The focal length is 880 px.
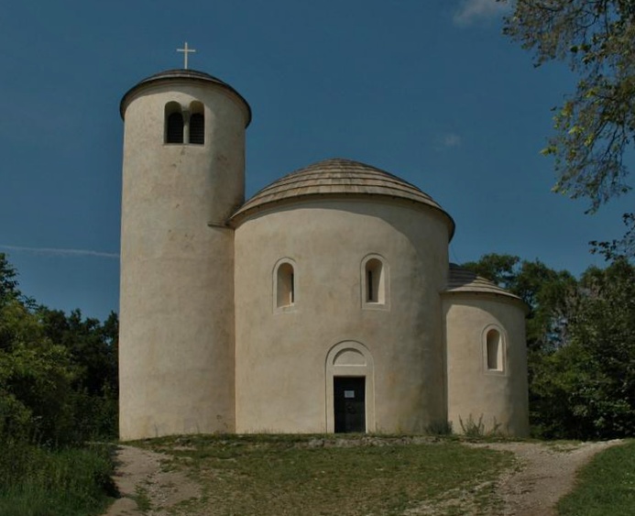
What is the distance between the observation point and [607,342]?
86.7 feet

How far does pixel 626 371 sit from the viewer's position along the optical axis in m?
26.4

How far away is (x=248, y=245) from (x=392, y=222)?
4.36 m

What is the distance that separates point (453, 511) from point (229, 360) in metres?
12.2

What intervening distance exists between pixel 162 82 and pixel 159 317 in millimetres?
7566

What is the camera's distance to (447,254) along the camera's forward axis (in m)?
27.1

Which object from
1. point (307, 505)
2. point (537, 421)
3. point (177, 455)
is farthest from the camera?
point (537, 421)

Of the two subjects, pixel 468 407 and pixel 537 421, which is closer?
pixel 468 407

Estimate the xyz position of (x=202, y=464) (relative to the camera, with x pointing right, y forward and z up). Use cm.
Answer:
(-257, 1950, -459)

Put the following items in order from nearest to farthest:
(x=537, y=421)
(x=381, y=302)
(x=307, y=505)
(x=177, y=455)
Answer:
(x=307, y=505)
(x=177, y=455)
(x=381, y=302)
(x=537, y=421)

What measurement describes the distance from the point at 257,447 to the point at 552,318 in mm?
24871

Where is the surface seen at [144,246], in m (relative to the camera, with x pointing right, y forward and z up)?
(-5.29, 26.75, 0.36)

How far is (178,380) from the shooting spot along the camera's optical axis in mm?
25578

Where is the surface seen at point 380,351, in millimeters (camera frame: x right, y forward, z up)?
(1755, 24297, -2594)

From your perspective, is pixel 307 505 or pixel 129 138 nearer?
pixel 307 505

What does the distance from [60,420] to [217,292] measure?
826 centimetres

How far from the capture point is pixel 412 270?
25312 mm

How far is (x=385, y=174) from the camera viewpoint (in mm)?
26688

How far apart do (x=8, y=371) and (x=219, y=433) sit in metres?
8.67

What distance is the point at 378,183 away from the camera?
84.2 ft

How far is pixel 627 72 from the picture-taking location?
1228 cm

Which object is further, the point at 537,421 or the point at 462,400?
the point at 537,421

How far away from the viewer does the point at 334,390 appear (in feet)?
79.5
